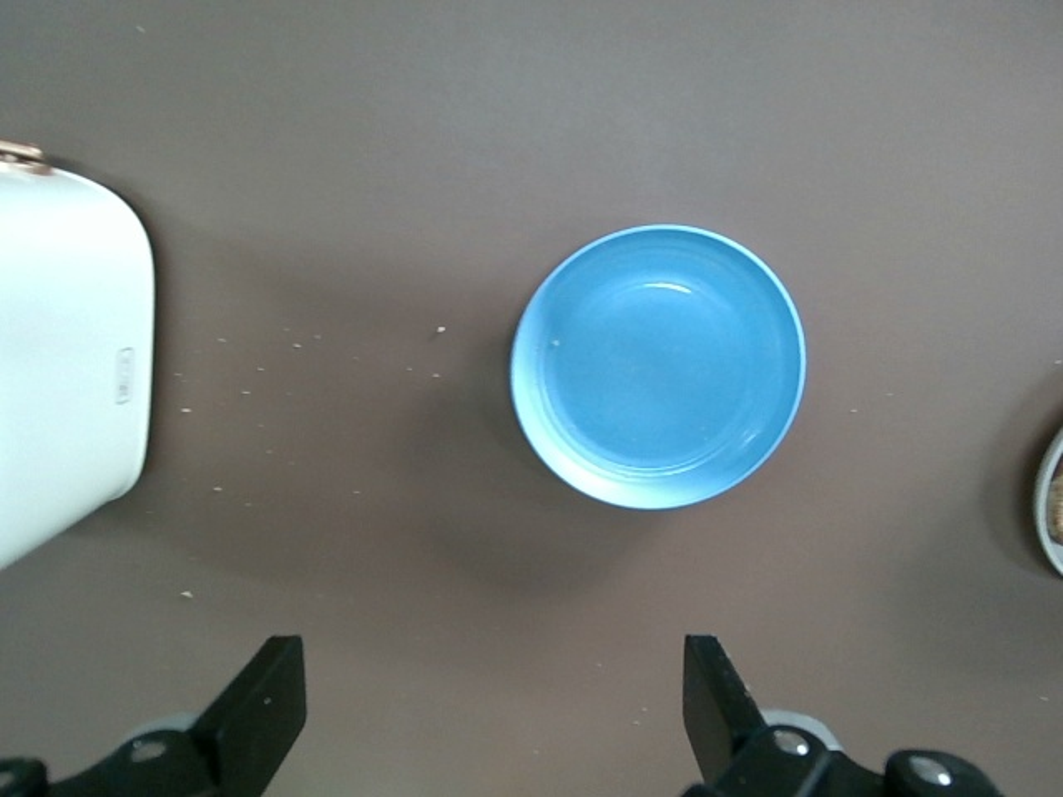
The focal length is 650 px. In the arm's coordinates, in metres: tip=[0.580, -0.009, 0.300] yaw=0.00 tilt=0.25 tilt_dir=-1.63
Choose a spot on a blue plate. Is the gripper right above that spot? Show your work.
Blue plate: at (658, 366)
Going straight down, the gripper lands at: (526, 358)
Error right in the picture ≈ 0.092 m
Error up in the picture ≈ -0.011 m
Picture right, in the arm's axes = (cos(yaw), sin(yaw)) = (cos(0.00), sin(0.00)) = (1.000, 0.000)
Picture up, in the arm's axes = (-sin(yaw), cos(yaw)) = (0.000, 1.000)
Move = error right × picture right + error up × picture up = 0.092 × (1.000, 0.000) + (-0.011) × (0.000, 1.000) = (0.092, -0.011) m
Target = tip + move = (0.580, -0.009) + (0.092, -0.011) = (0.672, -0.020) m
Distance to move = √(0.092² + (-0.011)²) = 0.093 m
Lined up (within 0.02 m)? 0.093 ≥ 0.02, so no
